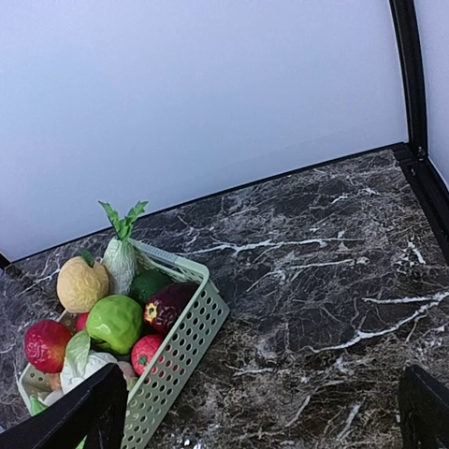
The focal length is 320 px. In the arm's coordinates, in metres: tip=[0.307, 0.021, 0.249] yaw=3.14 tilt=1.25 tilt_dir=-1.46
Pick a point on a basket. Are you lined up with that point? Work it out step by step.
Basket: pixel (169, 369)
Going straight down, the gripper lands at: (346, 443)
Gap right in the image ≈ -0.182 m
Gap up in the image ≈ 0.087 m
Image right, in the arm's axes = (cos(yaw), sin(yaw)) = (cos(3.14), sin(3.14)) = (-1.000, 0.002)
Image up, in the arm's axes = (-sin(yaw), cos(yaw)) = (-0.002, -1.000)
Move = gap right · image right + gap up · image up = -0.182 · (-1.000, 0.002) + 0.087 · (-0.002, -1.000) = (0.182, -0.087) m
Target = tip + move = (0.307, 0.021) + (0.182, -0.087) = (0.489, -0.066) m
Length of the move = √(0.182² + (-0.087)²) = 0.202 m
Lined up (within 0.02 m)? 0.202 ≥ 0.02, so no
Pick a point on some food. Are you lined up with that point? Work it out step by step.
Food: pixel (47, 337)
Going straight down, the gripper lands at: (346, 443)
Gap right in the image ≈ -0.335 m
Gap up in the image ≈ 0.101 m
Image right, in the arm's axes = (cos(yaw), sin(yaw)) = (cos(3.14), sin(3.14)) = (-1.000, 0.002)
Image up, in the arm's axes = (-sin(yaw), cos(yaw)) = (-0.002, -1.000)
Move = gap right · image right + gap up · image up = -0.335 · (-1.000, 0.002) + 0.101 · (-0.002, -1.000) = (0.335, -0.102) m
Target = tip + move = (0.307, 0.021) + (0.335, -0.102) = (0.642, -0.081) m
Length of the move = √(0.335² + (-0.102)²) = 0.350 m
Lined up (within 0.02 m)? 0.350 ≥ 0.02, so no
